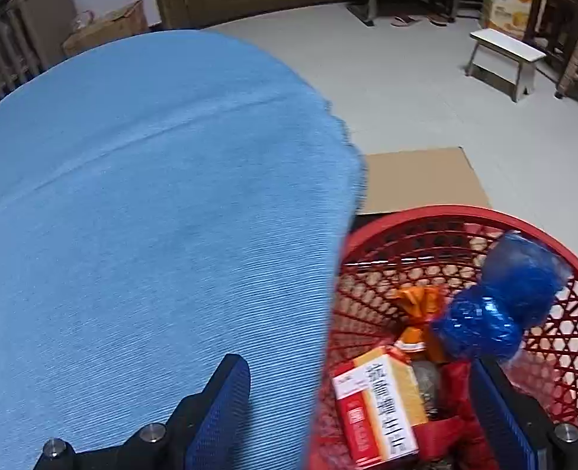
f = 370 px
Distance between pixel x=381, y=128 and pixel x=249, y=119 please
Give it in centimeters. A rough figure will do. 105 cm
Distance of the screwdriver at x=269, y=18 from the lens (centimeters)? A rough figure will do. No screwdriver visible
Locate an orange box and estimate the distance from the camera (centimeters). x=377, y=407, 22 cm
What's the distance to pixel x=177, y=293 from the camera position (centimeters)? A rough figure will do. 19 cm
